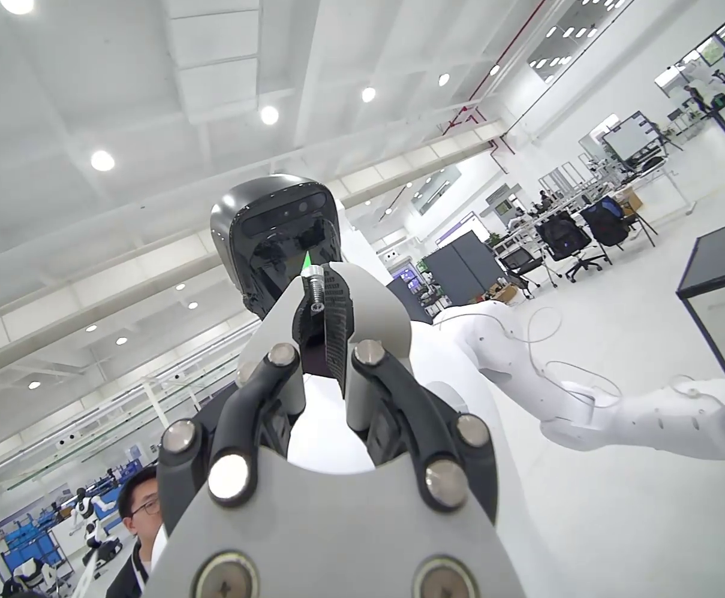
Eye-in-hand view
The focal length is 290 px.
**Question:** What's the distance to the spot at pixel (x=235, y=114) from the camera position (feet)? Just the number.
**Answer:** 11.8

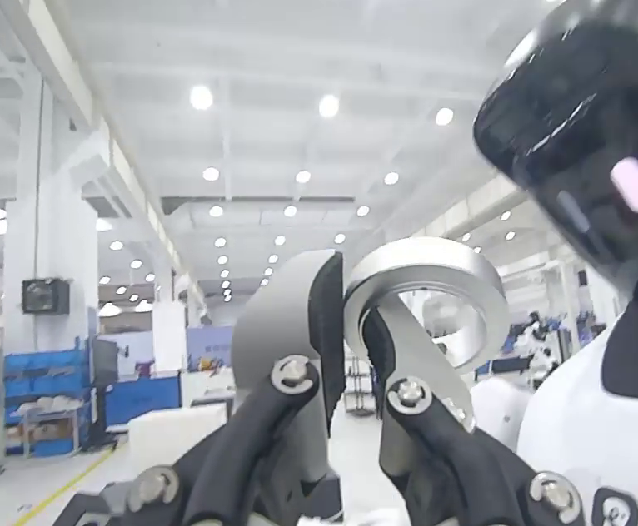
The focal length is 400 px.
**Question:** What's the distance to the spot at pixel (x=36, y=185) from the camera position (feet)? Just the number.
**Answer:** 20.9

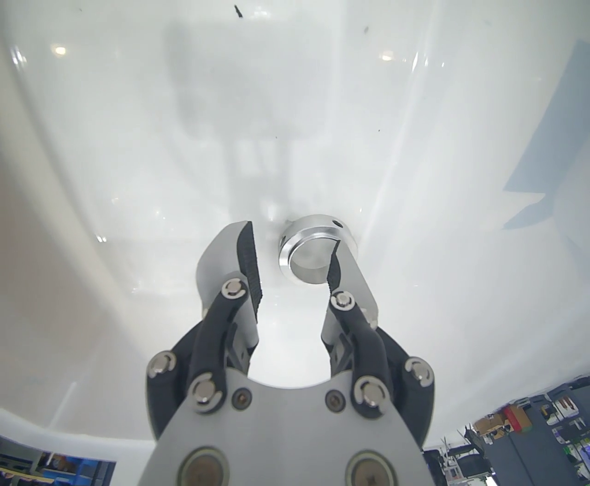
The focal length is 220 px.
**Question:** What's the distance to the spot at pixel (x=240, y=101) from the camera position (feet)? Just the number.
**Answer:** 0.3

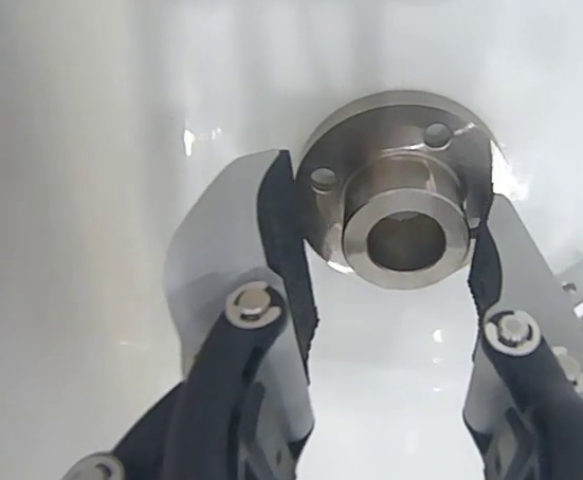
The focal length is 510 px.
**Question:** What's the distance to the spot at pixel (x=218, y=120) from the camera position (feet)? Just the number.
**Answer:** 0.4

